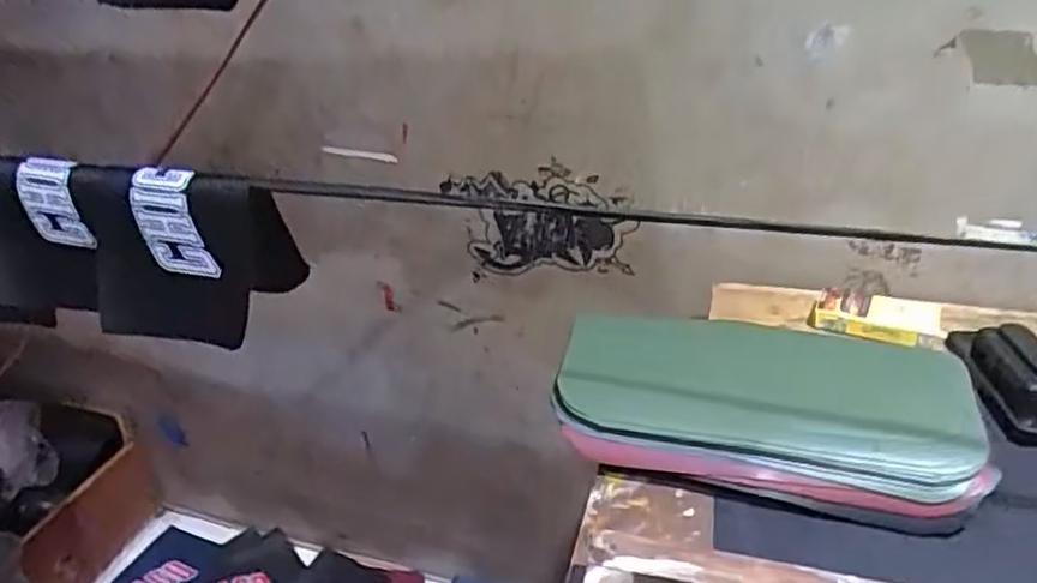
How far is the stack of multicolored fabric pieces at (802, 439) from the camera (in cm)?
62.1
